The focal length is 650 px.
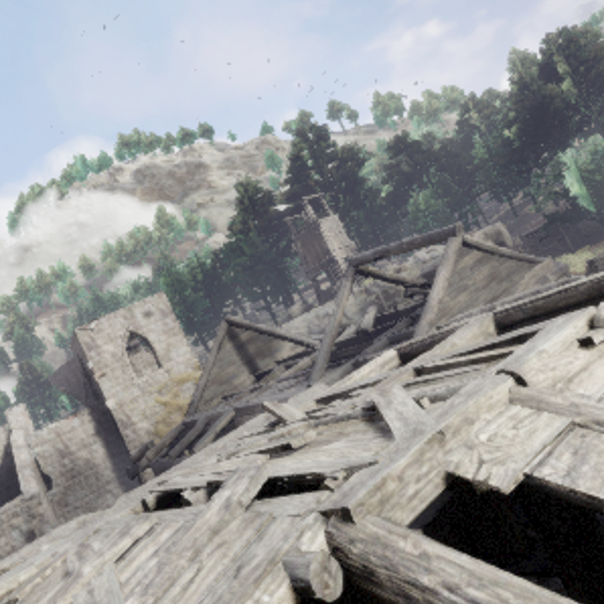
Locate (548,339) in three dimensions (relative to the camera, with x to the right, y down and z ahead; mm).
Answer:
(2542, 406, 7504)

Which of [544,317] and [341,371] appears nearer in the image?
[544,317]

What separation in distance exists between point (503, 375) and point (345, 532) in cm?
265

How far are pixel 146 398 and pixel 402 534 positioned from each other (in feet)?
113

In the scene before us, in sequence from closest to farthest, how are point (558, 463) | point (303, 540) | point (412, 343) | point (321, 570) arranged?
point (321, 570) < point (303, 540) < point (558, 463) < point (412, 343)

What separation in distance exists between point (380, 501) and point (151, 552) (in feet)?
8.27

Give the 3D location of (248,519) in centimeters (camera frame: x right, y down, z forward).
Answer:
(-50, 188, 559)

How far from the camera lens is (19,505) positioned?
30.1m

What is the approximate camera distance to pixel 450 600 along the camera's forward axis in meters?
4.39

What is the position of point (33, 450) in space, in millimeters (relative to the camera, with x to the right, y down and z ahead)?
(-15518, 8646, 35324)

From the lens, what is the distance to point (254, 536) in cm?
531

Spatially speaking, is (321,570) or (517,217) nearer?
(321,570)

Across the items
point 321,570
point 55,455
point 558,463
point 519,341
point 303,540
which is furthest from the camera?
point 55,455

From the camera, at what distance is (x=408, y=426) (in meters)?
6.23

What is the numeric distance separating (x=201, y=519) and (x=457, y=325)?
7.37 meters

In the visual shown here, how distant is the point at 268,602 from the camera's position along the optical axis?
4.49m

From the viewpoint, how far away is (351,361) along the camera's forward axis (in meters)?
23.8

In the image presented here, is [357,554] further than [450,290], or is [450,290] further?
[450,290]

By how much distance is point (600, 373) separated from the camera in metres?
7.17

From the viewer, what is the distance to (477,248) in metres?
22.2

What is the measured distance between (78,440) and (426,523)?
29082mm

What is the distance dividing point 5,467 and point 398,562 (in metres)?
40.0

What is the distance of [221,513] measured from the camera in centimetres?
580
